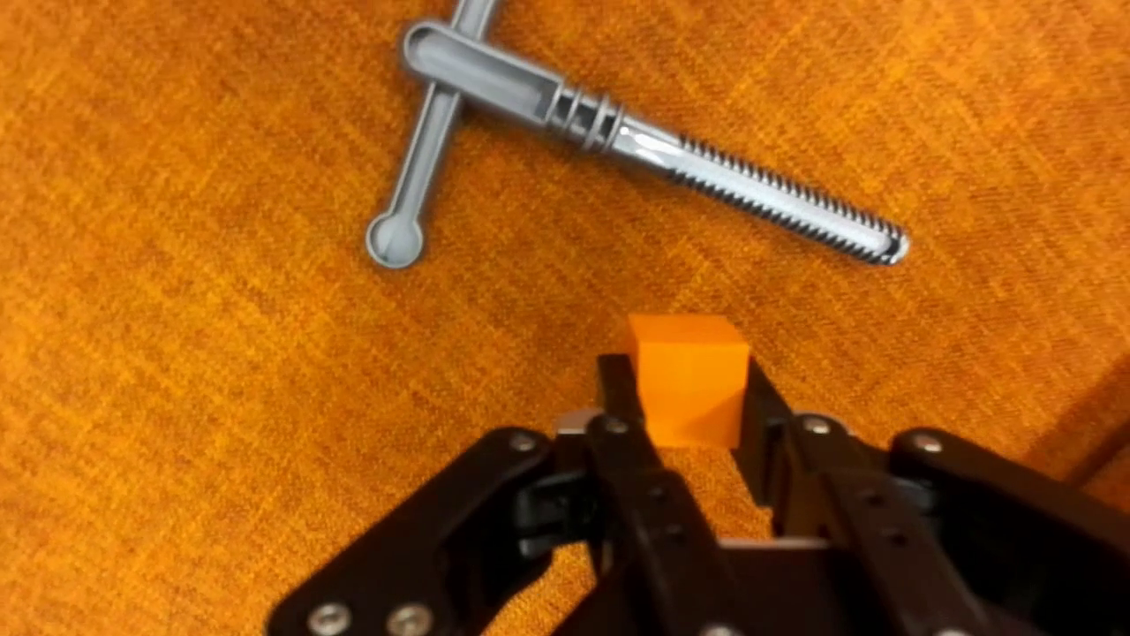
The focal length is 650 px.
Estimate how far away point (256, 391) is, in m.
0.190
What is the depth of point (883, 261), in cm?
18.4
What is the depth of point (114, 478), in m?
0.192
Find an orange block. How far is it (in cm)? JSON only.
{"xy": [689, 350], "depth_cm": 14.9}
